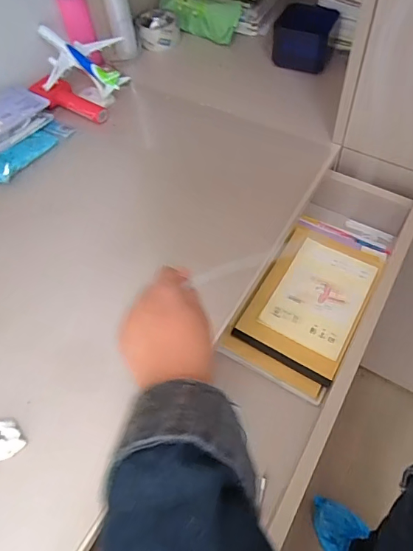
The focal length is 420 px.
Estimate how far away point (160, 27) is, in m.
0.87
